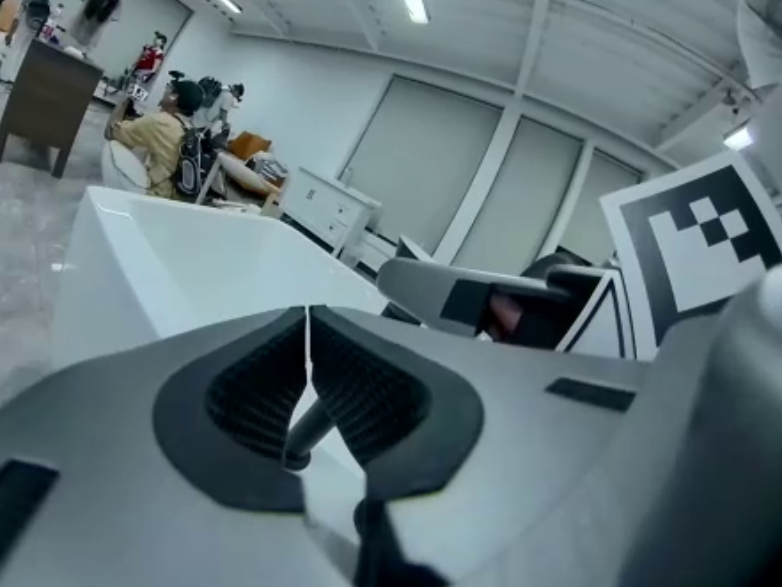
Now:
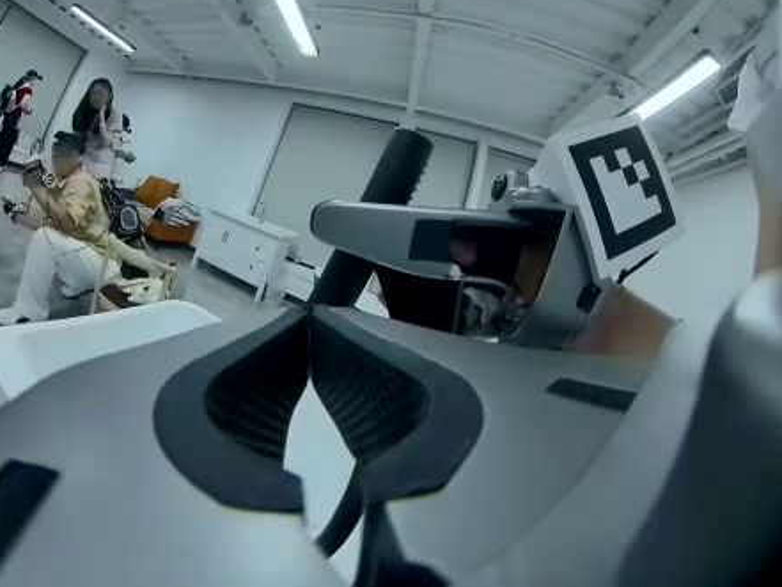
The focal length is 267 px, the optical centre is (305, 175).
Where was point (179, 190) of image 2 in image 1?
[271, 147]
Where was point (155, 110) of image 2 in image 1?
[254, 72]
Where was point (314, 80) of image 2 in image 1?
[419, 52]
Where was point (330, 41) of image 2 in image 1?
[441, 11]
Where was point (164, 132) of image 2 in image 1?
[261, 93]
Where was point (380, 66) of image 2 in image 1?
[490, 43]
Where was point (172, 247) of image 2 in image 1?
[258, 198]
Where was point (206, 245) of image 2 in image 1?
[290, 200]
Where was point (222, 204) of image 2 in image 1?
[311, 164]
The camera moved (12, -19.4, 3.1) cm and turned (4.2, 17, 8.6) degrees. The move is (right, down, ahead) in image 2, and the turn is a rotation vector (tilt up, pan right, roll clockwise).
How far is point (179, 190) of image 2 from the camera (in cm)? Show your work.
Match in image 1: (271, 147)
Lens distortion: small
With the camera's turn undone = (271, 147) rotated by (-4.2, -17, -8.6) degrees = (183, 177)
Disparity in y = 177 - 190 = -13 px
Pixels from centre = 177 - 175 = 2 px
Depth = (focal length * move down - pixels from centre * move ahead) / disparity = (267 * (-19.4) - 2 * 3.1) / (-13) = (-5179.8 - 6.2) / (-13) = -5186 / (-13) = 398.9 cm
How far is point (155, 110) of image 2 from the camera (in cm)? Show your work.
Match in image 1: (254, 72)
Lens distortion: too large to triangulate
Depth ≈ 451.6 cm
